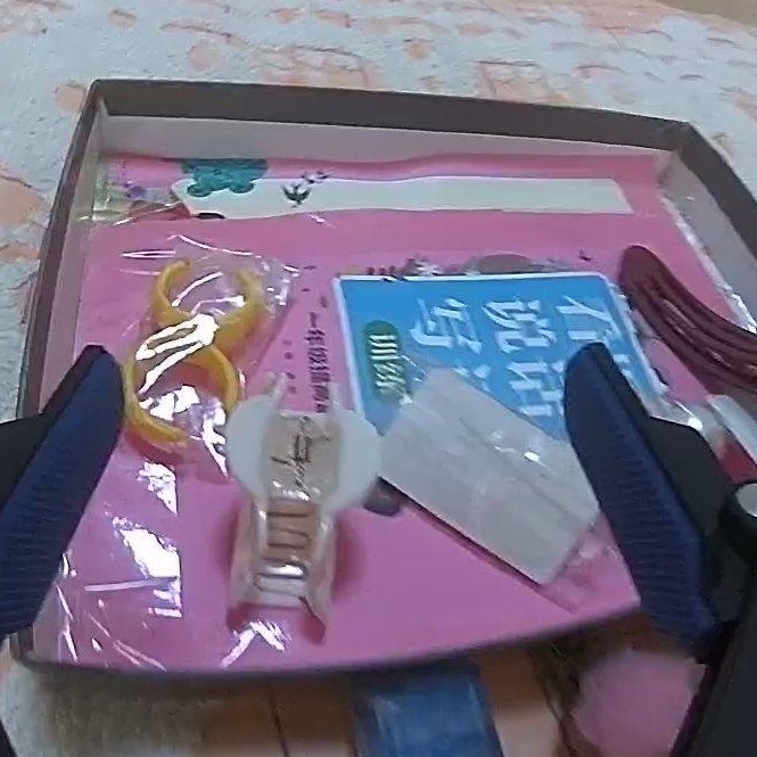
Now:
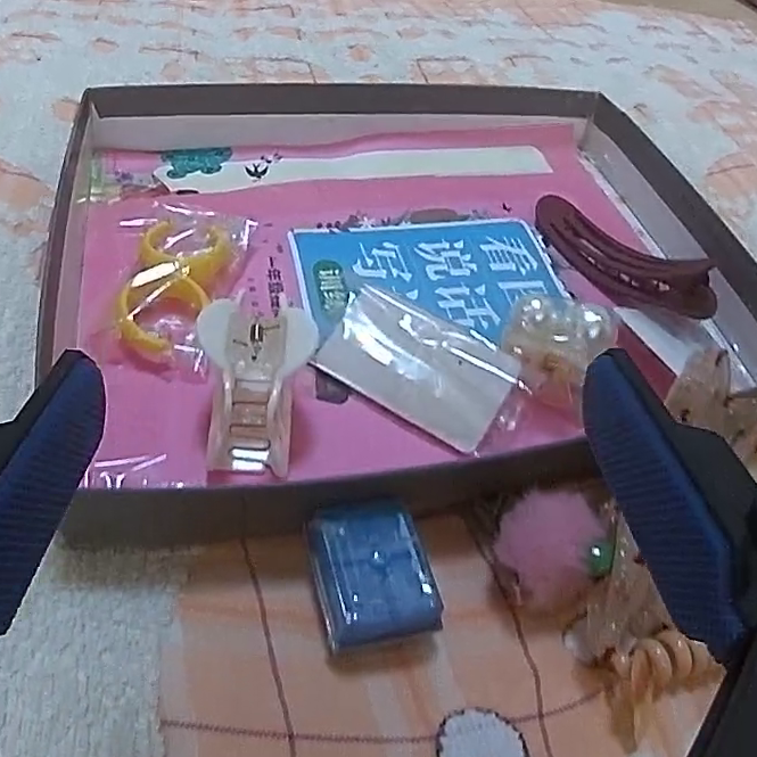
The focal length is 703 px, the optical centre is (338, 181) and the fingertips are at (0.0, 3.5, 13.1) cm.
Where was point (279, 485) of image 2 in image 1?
[322, 656]
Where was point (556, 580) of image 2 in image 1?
out of view
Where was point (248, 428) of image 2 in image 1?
[282, 549]
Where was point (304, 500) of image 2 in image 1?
[353, 672]
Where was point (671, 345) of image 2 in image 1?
out of view
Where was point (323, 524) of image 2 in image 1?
[376, 698]
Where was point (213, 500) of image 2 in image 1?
[233, 676]
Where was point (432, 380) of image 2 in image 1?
[502, 492]
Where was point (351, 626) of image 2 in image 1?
out of view
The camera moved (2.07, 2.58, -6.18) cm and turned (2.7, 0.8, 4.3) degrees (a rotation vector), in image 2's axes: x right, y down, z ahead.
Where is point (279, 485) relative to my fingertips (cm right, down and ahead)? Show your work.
Match in image 1: (322, 656)
Lens distortion: too large to triangulate
Depth by eye ≈ 18.0 cm
Right of the camera ≈ -1.6 cm
Down from the camera ≈ 8.4 cm
From the fingertips = (right, down, depth) − fingertips = (-1.6, 8.4, 18.0) − (0.0, 3.5, 13.1) = (-1.6, 4.9, 4.9) cm
Is that point where the fingertips would close? no
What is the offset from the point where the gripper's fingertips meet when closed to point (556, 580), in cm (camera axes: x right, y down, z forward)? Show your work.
Match in image 1: out of view, so can't triangulate
Depth by eye ≈ 17.2 cm
Right of the camera ≈ 6.3 cm
Down from the camera ≈ 11.5 cm
From the fingertips = (right, down, depth) − fingertips = (6.3, 11.5, 17.2) − (0.0, 3.5, 13.1) = (6.3, 8.0, 4.1) cm
Is that point where the fingertips would close? no
